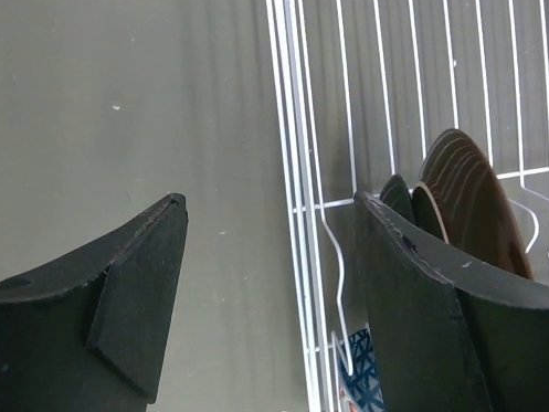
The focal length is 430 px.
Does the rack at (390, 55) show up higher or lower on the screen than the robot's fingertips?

In the picture, the rack at (390, 55) appears higher than the robot's fingertips.

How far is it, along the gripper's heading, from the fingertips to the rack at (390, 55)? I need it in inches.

About 7.9 inches along the axis.

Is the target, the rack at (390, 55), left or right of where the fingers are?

The rack at (390, 55)? right.

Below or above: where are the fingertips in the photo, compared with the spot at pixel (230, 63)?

The fingertips appear below the spot at pixel (230, 63) in the photo.

